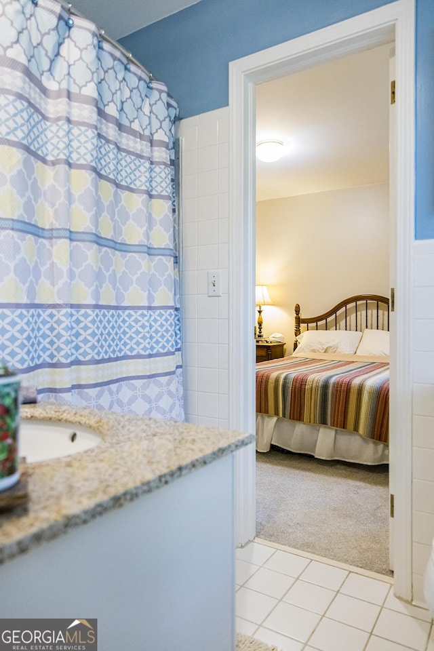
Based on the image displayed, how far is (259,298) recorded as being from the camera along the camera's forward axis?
5664 mm

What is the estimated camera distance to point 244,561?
6.40 ft

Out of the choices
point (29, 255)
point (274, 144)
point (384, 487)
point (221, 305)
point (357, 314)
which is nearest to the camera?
point (29, 255)

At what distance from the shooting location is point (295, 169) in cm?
464

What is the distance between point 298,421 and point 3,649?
9.61ft

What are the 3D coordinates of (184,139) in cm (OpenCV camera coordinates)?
(-16, -91, 222)

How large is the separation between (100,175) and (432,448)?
5.28 feet

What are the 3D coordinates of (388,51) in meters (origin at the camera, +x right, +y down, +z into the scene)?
(0.99, -1.58, 2.62)

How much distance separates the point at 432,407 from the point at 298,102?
97.6 inches

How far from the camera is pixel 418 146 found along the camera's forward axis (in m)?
1.66

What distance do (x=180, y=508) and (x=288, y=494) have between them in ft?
7.14

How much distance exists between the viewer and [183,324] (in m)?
2.23

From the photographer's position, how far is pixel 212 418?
84.1 inches

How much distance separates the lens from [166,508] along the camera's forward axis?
0.66 meters

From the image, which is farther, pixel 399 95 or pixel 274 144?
pixel 274 144

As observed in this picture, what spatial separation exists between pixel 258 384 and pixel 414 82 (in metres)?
2.30

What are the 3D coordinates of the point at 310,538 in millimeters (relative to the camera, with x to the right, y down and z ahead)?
(447, 1012, 2162)

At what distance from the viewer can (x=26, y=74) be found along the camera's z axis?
1.46m

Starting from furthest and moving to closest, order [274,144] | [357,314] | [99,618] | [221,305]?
[357,314], [274,144], [221,305], [99,618]

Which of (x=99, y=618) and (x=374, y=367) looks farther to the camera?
(x=374, y=367)

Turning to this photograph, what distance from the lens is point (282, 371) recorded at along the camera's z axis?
359 centimetres

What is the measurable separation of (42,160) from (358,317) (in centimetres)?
427

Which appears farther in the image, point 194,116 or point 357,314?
point 357,314
